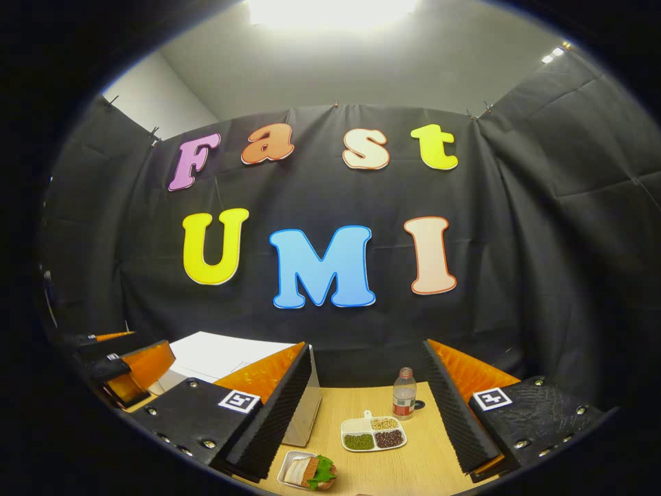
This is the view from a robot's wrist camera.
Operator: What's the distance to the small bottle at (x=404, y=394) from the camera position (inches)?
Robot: 16.1 in.
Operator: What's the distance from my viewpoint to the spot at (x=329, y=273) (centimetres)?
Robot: 72.3 cm.
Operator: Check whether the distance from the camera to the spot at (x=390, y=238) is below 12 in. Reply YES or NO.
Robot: NO.
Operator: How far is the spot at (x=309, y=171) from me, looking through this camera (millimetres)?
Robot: 768 mm.
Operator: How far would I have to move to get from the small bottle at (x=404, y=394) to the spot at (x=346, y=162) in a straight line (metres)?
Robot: 0.860 m.
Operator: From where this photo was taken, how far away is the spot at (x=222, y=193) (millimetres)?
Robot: 775 mm.
